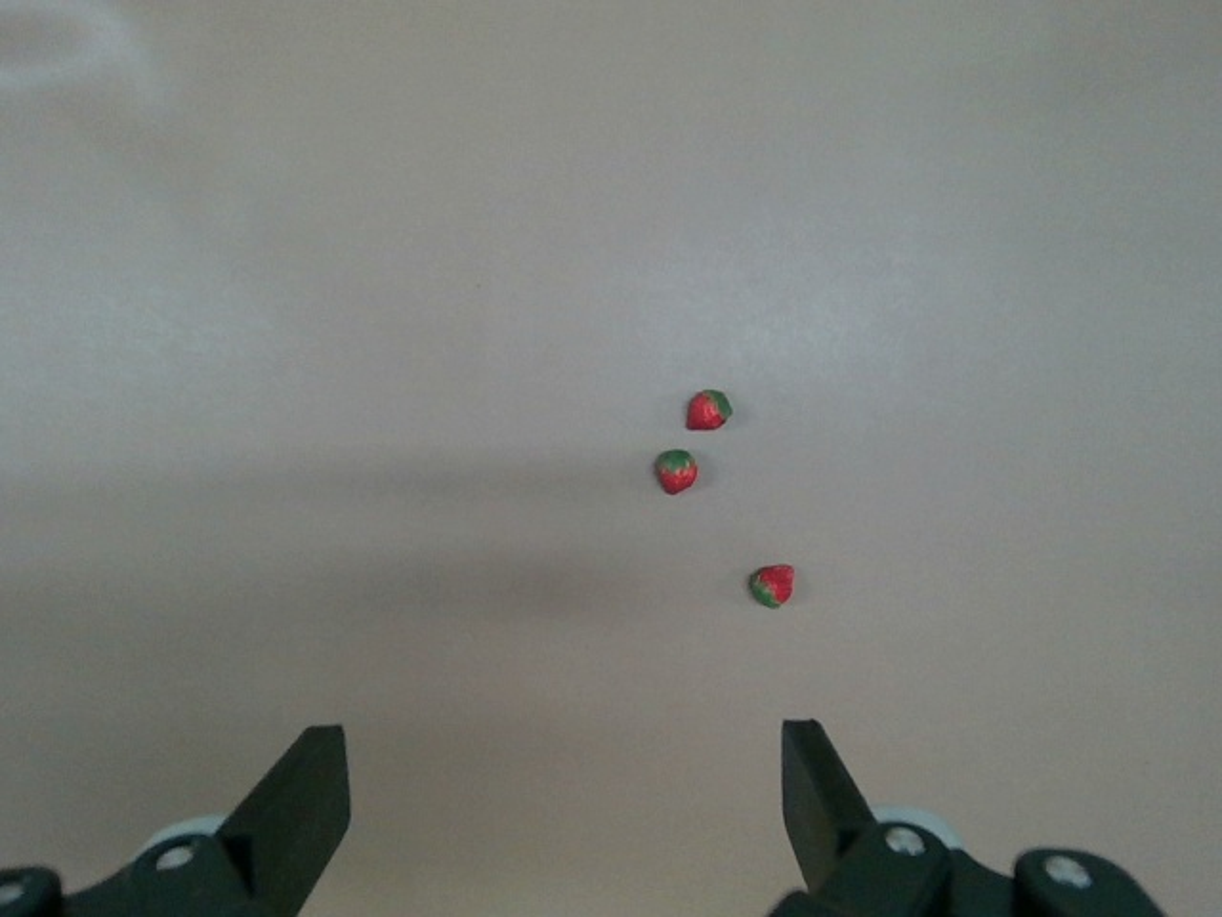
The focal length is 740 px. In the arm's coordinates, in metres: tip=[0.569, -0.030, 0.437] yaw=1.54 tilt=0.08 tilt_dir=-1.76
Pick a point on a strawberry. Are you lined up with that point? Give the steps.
Strawberry: pixel (676, 469)
Where the gripper would land: (639, 476)
Offset right in the picture ≈ 0.031 m
Offset up in the picture ≈ 0.008 m
Picture right, in the arm's axes = (cos(yaw), sin(yaw)) = (cos(1.54), sin(1.54)) = (0.031, 1.000)
Picture up, in the arm's axes = (-sin(yaw), cos(yaw)) = (-1.000, 0.031)
Move = offset right × picture right + offset up × picture up = 0.031 × (0.031, 1.000) + 0.008 × (-1.000, 0.031) = (-0.007, 0.031) m
New position = tip + move = (0.569, -0.030) + (-0.007, 0.031) = (0.562, 0.001) m
Length of the move = √((-0.007)² + 0.031²) = 0.032 m
Lined up (within 0.02 m)? 0.032 ≥ 0.02, so no
